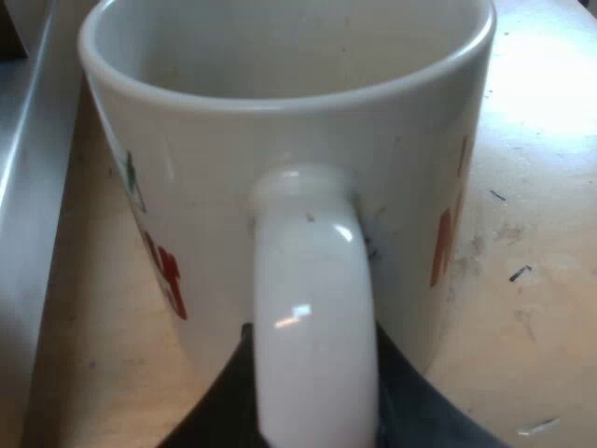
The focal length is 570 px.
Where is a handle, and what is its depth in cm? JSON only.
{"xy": [312, 308], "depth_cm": 7.9}
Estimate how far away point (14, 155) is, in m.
0.164
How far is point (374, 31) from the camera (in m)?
0.152
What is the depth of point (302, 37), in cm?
15.9
